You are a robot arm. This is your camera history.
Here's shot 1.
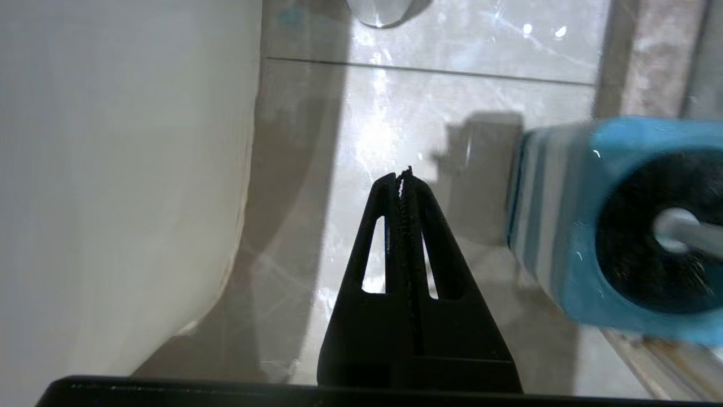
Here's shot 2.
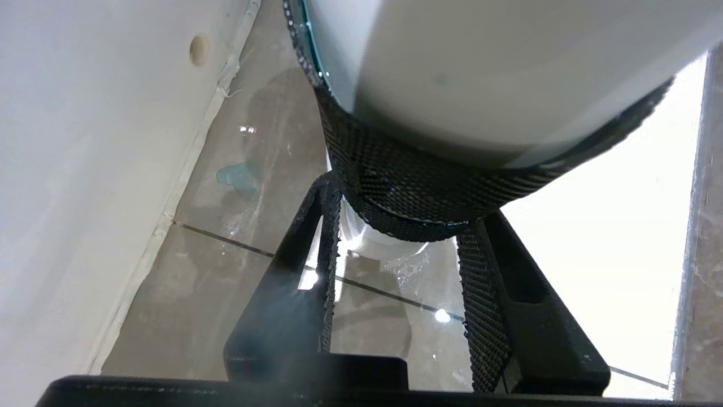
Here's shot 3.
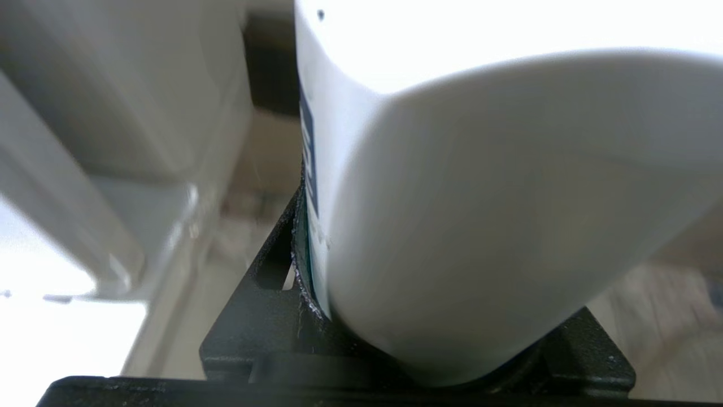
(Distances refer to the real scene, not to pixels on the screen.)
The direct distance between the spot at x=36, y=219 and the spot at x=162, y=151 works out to 4.0 inches.
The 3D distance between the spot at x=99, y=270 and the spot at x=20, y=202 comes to 2.5 inches.
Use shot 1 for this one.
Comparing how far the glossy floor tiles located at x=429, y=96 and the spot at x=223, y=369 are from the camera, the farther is the spot at x=223, y=369.
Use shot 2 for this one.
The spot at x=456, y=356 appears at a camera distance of 9.0 inches.
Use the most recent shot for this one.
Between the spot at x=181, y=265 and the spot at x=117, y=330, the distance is 2.4 inches.
